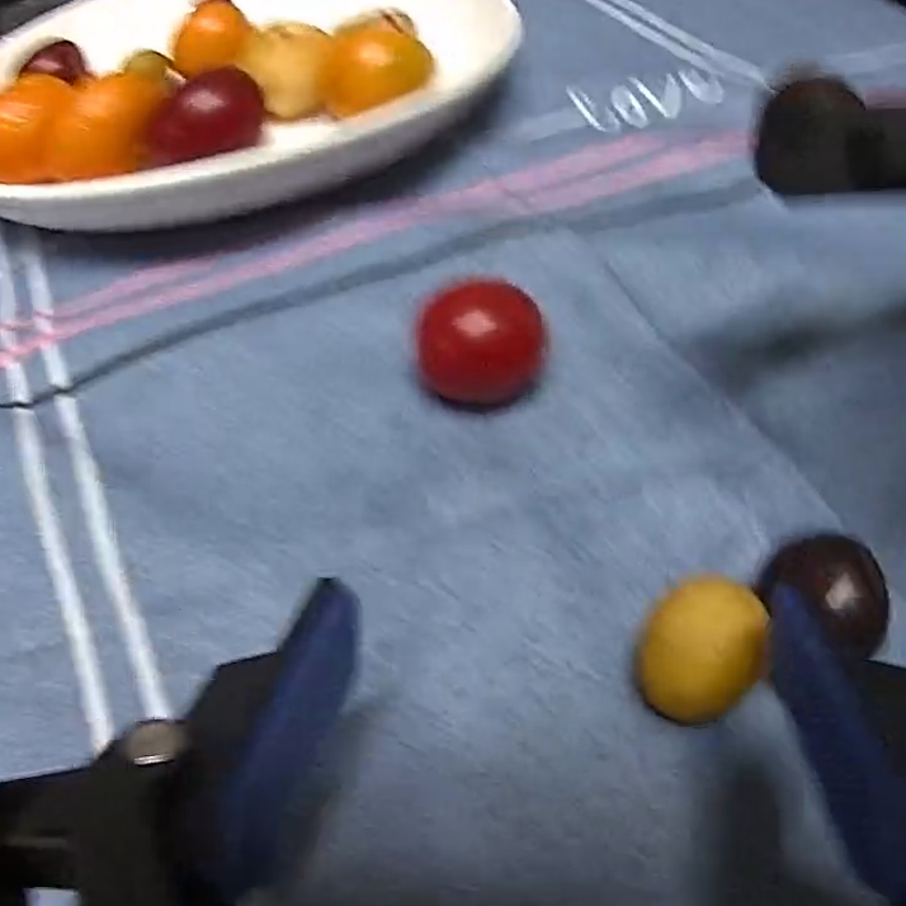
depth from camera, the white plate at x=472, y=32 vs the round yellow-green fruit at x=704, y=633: farther
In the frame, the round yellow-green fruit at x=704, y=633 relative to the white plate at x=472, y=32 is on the right.
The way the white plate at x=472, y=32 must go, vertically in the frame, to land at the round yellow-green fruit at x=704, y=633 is down.
